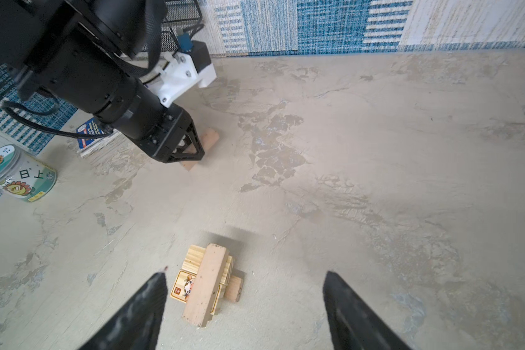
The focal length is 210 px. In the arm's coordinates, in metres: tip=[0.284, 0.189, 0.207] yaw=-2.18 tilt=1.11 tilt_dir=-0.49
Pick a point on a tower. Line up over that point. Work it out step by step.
Tower: at (208, 284)
Where the gripper would land: (283, 313)
Offset right in the picture: about -0.073 m
Offset up in the picture: about 0.024 m
Picture right, in the arm's axes = (cos(yaw), sin(yaw)) = (cos(-2.18), sin(-2.18)) = (-0.572, -0.820)
Picture up, in the arm's axes = (-sin(yaw), cos(yaw)) = (0.820, -0.572)
Move = offset right * picture right + offset up * picture up = -0.073 * (-0.572, -0.820) + 0.024 * (0.820, -0.572) = (0.061, 0.046) m
Target = tip + move = (0.284, 0.189) + (0.061, 0.046) = (0.345, 0.235) m
Length of the move = sqrt(0.061^2 + 0.046^2) = 0.076 m
Lined up already (within 0.02 m)? 0.076 >= 0.02, so no
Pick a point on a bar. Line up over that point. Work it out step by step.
Bar: at (208, 139)
Where the gripper would land: (283, 313)
Offset right in the picture: about -0.109 m
Offset up in the picture: about 0.261 m
Picture right, in the arm's axes = (cos(yaw), sin(yaw)) = (cos(-2.18), sin(-2.18)) = (-0.572, -0.820)
Picture up, in the arm's axes = (-sin(yaw), cos(yaw)) = (0.820, -0.572)
Move = offset right * picture right + offset up * picture up = -0.109 * (-0.572, -0.820) + 0.261 * (0.820, -0.572) = (0.276, -0.060) m
Target = tip + move = (0.284, 0.189) + (0.276, -0.060) = (0.560, 0.129) m
Length of the move = sqrt(0.276^2 + (-0.060)^2) = 0.282 m
Lined up already (within 0.02 m)? 0.282 >= 0.02, so no
